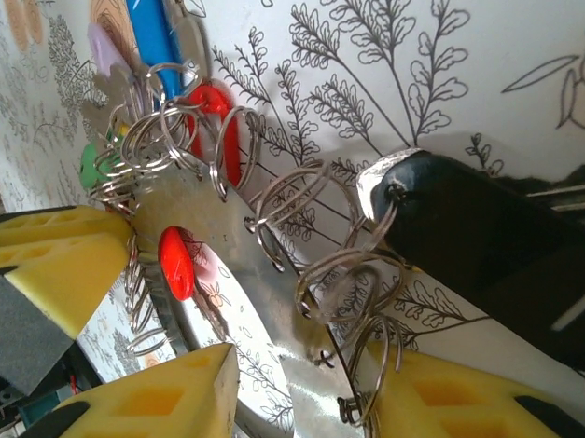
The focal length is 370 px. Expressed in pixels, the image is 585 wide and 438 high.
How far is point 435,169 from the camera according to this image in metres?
0.06

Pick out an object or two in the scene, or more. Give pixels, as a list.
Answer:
- keyring (175,206)

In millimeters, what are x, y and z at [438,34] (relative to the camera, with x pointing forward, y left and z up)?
(60, -24, 31)

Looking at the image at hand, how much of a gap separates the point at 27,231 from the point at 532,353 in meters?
0.19

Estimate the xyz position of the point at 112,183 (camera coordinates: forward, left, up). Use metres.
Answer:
(0.163, 0.081, 0.016)

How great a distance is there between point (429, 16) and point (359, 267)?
5.2cm

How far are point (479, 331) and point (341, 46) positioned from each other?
0.06m

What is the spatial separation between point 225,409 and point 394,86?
0.253 ft

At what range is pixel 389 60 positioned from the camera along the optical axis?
0.07 meters

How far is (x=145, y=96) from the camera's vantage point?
13.2cm

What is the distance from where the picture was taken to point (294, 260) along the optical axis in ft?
0.35

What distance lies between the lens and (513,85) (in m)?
0.06

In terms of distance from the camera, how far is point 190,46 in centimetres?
10.9

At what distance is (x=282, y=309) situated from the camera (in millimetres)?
111

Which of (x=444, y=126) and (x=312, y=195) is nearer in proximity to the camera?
(x=444, y=126)

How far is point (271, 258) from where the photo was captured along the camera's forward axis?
0.11 meters

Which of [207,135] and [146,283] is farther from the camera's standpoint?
[146,283]

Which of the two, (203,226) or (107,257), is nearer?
(203,226)
